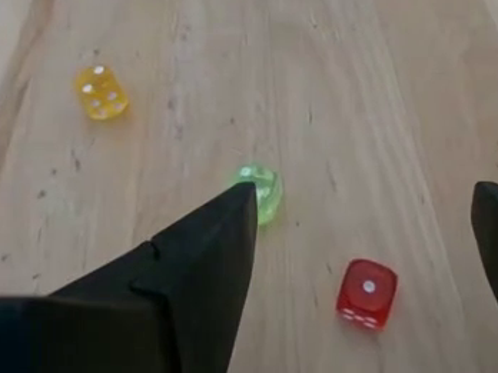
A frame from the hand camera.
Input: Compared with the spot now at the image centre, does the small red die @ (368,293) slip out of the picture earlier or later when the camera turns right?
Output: later
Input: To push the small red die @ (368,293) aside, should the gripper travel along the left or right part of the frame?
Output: right
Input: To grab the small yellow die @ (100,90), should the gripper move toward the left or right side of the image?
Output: left
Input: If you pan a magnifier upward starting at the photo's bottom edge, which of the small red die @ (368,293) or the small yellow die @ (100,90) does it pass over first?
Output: the small red die
